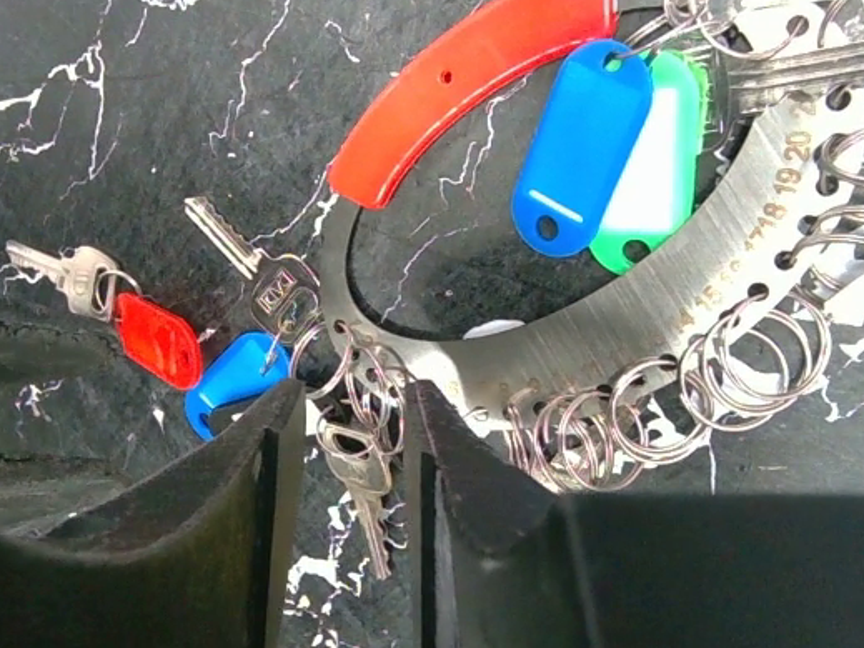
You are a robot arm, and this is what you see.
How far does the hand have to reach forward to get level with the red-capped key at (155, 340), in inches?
~2.1 in

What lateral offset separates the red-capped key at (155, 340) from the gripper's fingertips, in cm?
Left by 6.3 cm

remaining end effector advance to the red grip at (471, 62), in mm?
~65 mm

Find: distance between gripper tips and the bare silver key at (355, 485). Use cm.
~7.4 cm

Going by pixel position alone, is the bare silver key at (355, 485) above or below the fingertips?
Below

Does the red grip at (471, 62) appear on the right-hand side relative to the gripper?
Yes

